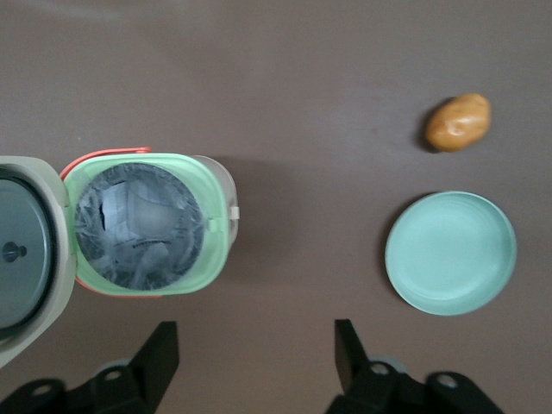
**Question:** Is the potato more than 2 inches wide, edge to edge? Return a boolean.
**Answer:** True

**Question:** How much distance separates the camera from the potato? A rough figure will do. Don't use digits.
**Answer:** Eighteen inches.

